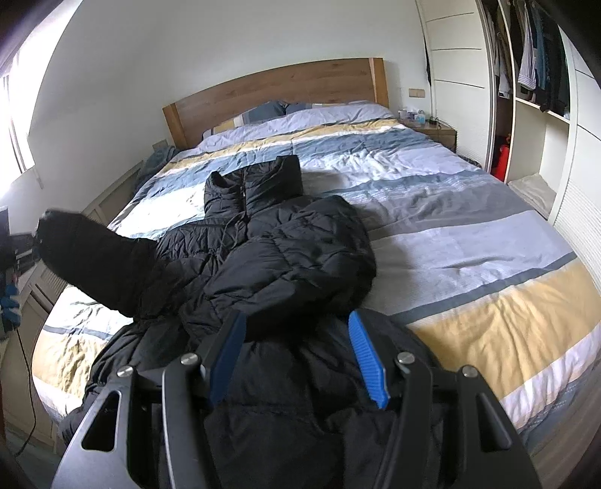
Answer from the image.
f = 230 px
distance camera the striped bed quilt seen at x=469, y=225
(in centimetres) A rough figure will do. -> About 41 cm from the camera.
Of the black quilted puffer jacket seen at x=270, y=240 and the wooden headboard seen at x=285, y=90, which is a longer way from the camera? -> the wooden headboard
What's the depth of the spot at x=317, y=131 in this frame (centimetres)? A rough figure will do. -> 124 cm.
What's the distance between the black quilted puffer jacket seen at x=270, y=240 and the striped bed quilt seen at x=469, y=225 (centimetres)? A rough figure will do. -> My estimate is 44 cm.
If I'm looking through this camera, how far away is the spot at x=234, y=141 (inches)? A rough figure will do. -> It's about 55 in away.
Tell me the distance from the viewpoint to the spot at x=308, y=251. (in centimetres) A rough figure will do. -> I'd say 34 cm.
